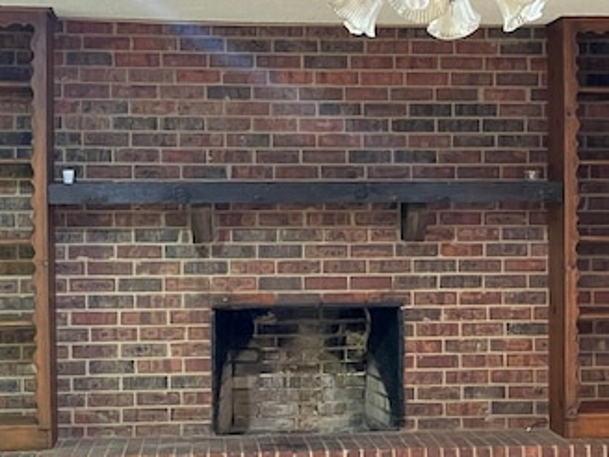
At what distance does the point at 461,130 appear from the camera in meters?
4.86

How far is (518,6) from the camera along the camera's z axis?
227cm

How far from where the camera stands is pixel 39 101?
4.51 meters

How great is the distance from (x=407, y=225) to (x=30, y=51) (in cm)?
196

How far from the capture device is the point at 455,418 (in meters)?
4.84

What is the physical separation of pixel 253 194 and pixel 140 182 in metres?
0.52

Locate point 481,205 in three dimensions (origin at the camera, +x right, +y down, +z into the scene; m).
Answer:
(0.88, -0.11, 4.83)

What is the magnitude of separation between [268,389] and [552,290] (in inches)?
59.3

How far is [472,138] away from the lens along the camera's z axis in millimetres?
4863

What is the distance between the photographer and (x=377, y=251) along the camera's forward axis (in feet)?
15.9

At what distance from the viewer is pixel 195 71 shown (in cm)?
480

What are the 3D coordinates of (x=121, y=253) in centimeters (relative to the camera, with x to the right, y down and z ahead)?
(-88, 12, 478)

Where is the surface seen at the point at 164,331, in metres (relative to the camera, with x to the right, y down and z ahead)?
(-0.68, 0.50, 4.79)

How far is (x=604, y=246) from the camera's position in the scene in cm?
486

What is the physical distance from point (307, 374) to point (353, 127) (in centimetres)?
127

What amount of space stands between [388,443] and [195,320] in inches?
43.2

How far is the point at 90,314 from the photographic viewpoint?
4767 mm

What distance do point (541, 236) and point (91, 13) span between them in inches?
94.9
